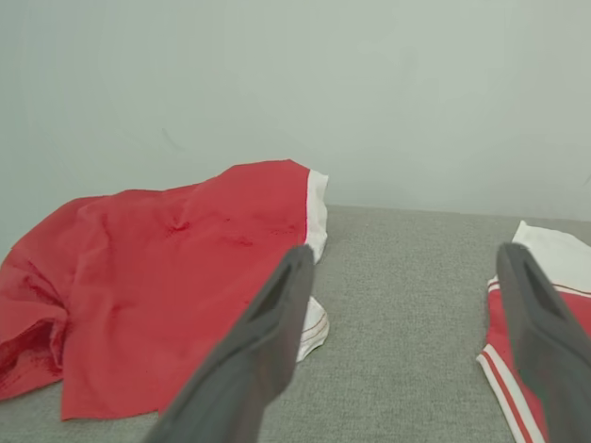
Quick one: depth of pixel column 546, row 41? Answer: Pixel column 546, row 41 sits about 51.6 centimeters away.
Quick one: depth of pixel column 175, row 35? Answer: Pixel column 175, row 35 sits about 61.2 centimeters away.
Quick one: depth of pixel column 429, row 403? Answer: Pixel column 429, row 403 sits about 23.6 centimeters away.
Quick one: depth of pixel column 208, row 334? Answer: Pixel column 208, row 334 sits about 29.2 centimeters away.
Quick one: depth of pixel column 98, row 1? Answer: Pixel column 98, row 1 sits about 61.7 centimeters away.
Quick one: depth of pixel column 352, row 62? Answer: Pixel column 352, row 62 sits about 57.8 centimeters away.
